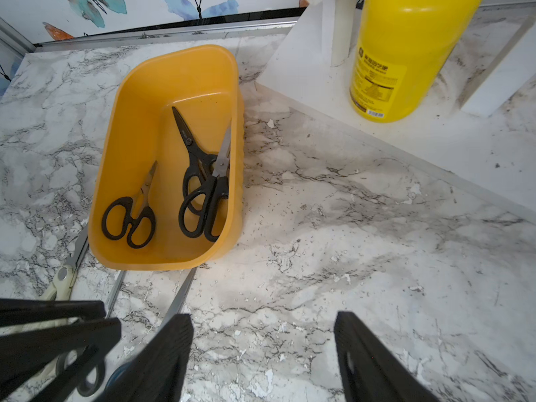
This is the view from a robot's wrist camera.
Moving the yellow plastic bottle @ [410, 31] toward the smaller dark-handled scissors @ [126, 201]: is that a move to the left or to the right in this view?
left
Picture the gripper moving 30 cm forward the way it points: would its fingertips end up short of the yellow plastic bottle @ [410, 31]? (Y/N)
N
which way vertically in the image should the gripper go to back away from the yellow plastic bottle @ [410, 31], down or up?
down
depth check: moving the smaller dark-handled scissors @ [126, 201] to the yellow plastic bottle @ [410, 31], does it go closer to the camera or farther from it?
closer
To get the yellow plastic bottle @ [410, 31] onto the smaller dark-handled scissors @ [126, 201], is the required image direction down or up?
down
